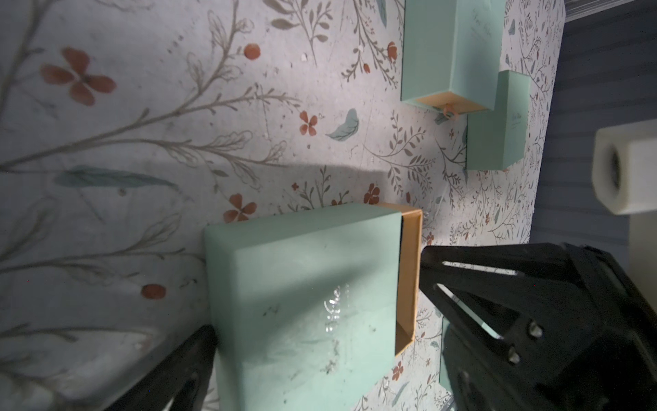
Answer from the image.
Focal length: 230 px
Q1. Depth to the spot at pixel 534,61, please.
A1. 40.9 cm

Q2. What's the camera's distance to the spot at pixel 600,102?
A2. 53.0 cm

Q3. Tell me the distance from the camera to the spot at pixel 145,219.
A3. 8.1 cm

